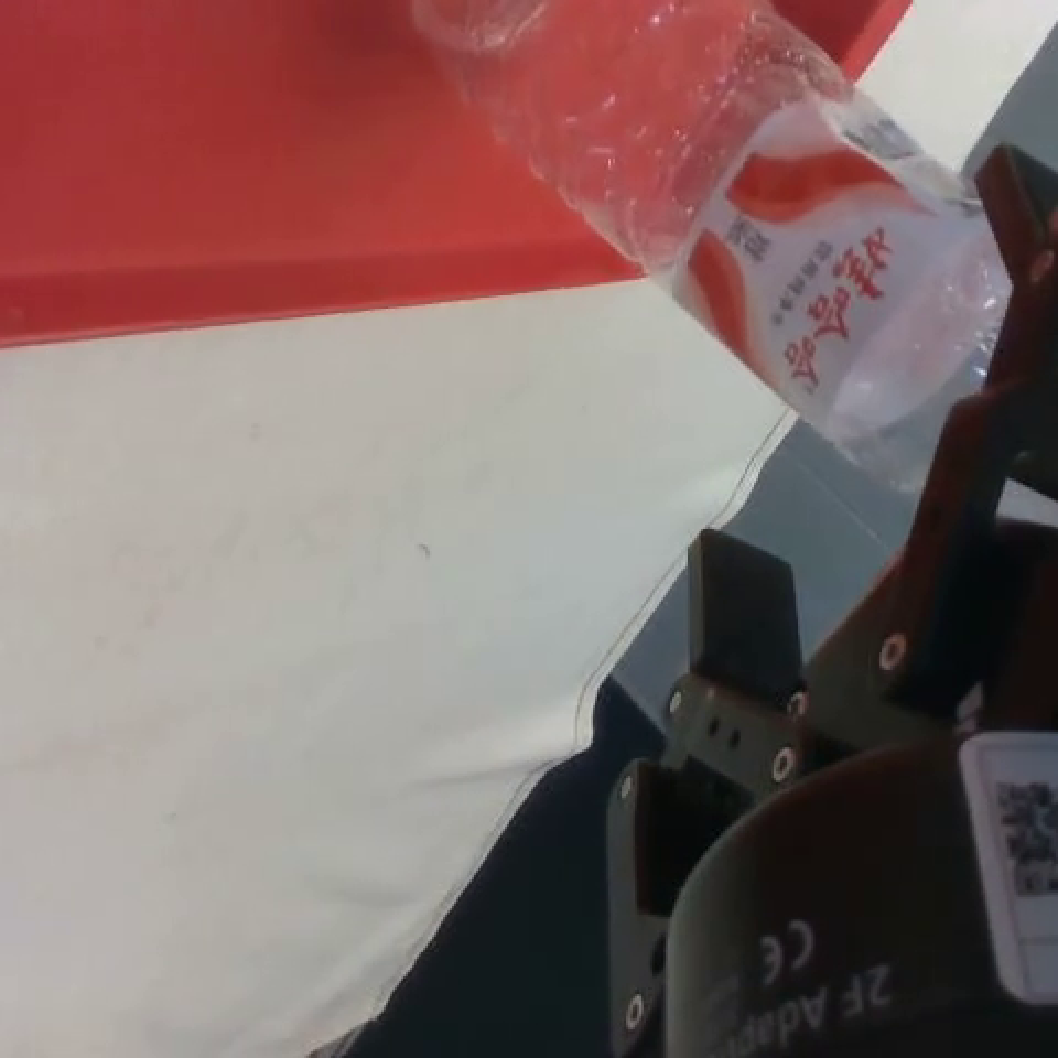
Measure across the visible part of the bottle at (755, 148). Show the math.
True span ≈ 6.1 cm
Endpoints: (645, 268), (833, 64)
Span in the image = √((833 - 645)² + (268 - 64)²) = 277 px
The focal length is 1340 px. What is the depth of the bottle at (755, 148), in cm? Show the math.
Distance = focal length · true span / span in the image = 1340 · 6.1 / 277 = 29.5 cm
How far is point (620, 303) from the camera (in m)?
0.53
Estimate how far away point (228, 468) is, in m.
0.43
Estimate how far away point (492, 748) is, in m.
0.82
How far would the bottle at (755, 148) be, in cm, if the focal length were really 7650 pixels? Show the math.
Distance = focal length · true span / span in the image = 7650 · 6.1 / 277 = 168.5 cm
